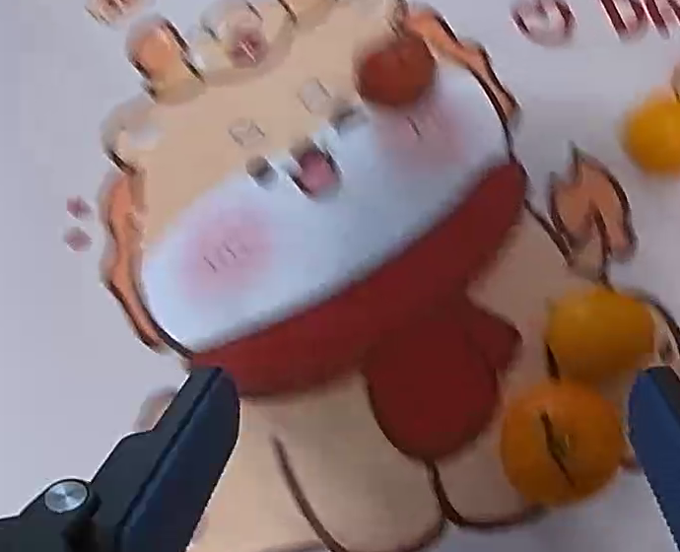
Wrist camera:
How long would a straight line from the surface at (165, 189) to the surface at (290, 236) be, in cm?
approx. 5.8 cm
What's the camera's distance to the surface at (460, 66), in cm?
approx. 24.5 cm
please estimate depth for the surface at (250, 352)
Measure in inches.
approx. 8.5 in
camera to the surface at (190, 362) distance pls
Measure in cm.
approx. 21.7 cm
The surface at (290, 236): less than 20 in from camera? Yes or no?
yes
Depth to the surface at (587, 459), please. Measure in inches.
approx. 6.4 in
